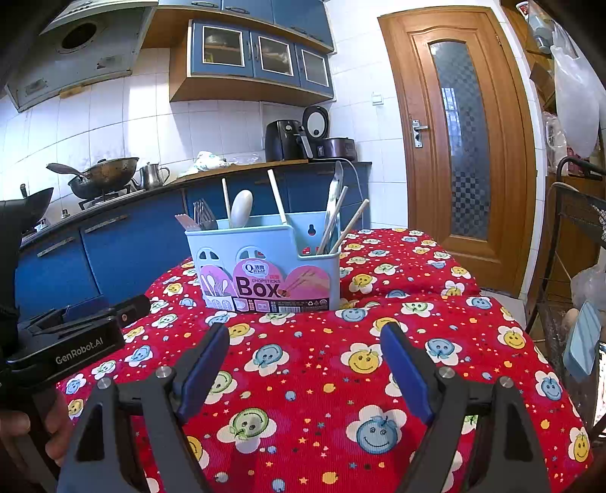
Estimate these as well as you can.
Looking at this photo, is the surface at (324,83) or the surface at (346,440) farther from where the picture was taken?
the surface at (324,83)
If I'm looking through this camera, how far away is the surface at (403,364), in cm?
roughly 7.9 cm
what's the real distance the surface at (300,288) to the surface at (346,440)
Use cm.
roughly 17.2 cm
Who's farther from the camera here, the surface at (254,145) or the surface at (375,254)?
the surface at (254,145)
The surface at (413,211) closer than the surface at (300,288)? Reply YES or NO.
NO
